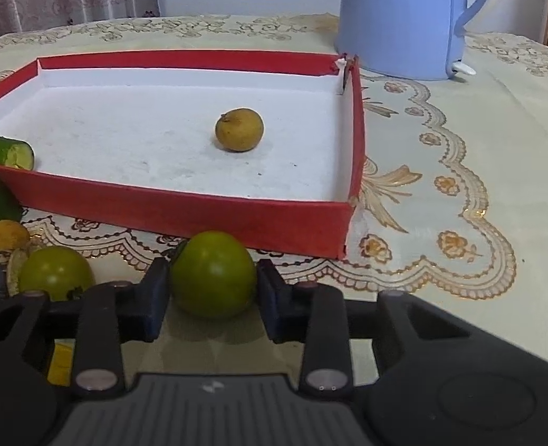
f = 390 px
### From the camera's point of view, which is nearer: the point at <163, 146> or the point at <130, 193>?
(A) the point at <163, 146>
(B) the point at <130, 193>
(B) the point at <130, 193>

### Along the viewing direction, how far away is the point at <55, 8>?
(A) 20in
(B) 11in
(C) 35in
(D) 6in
(C) 35in

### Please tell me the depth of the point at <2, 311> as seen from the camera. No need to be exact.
3in

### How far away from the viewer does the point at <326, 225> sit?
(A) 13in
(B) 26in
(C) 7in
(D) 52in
(C) 7in

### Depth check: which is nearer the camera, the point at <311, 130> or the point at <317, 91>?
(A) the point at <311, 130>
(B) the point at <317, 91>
(A) the point at <311, 130>

